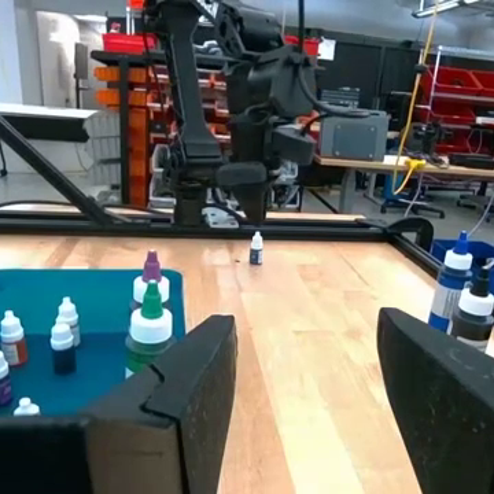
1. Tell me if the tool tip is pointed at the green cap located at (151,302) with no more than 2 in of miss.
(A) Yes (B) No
(B) No
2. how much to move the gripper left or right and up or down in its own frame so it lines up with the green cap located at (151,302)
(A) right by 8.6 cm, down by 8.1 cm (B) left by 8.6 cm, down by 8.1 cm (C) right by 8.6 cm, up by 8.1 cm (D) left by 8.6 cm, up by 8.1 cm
(B) left by 8.6 cm, down by 8.1 cm
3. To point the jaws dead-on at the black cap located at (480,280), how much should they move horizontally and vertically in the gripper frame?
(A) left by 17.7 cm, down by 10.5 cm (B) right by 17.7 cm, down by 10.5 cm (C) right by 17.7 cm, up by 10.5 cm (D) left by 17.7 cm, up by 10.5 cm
(B) right by 17.7 cm, down by 10.5 cm
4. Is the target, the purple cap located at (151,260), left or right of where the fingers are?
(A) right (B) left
(B) left
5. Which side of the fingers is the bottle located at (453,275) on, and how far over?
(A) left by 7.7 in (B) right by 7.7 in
(B) right by 7.7 in
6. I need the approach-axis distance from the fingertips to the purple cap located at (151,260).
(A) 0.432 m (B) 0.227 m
(B) 0.227 m
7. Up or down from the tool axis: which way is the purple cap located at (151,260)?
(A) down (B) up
(A) down
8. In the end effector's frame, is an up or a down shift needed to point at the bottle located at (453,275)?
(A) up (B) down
(B) down
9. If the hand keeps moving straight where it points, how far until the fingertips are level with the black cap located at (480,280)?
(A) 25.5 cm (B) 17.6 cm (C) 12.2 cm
(A) 25.5 cm
